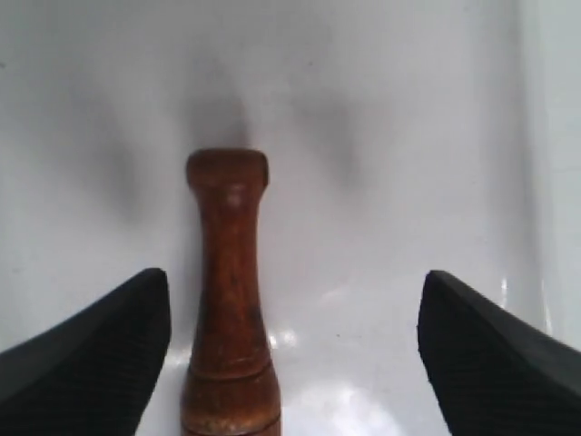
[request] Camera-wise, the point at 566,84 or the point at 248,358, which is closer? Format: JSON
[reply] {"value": "point at 248,358"}
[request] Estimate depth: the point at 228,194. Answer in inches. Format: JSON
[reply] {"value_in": 4.8}
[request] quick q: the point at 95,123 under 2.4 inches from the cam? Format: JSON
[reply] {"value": false}
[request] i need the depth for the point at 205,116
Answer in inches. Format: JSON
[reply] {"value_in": 5.7}
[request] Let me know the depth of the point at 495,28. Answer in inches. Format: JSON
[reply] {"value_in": 6.1}
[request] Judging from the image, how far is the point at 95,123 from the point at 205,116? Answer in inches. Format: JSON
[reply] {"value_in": 1.3}
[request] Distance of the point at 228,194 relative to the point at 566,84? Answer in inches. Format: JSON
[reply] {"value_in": 5.0}
